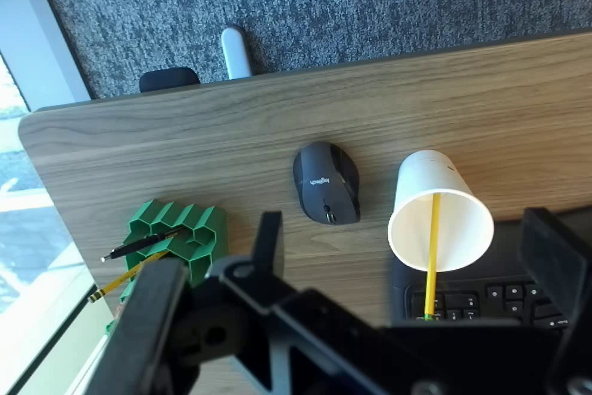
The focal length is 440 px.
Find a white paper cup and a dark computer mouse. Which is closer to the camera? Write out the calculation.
White paper cup: pixel (429, 175), depth ~ 40.6 cm
Dark computer mouse: pixel (326, 176), depth ~ 45.2 cm
Depths: 40.6 < 45.2
Answer: white paper cup
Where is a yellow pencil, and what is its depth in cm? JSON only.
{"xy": [429, 312], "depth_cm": 44.7}
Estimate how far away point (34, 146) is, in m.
0.52
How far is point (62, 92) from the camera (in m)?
1.35
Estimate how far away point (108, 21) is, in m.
1.22
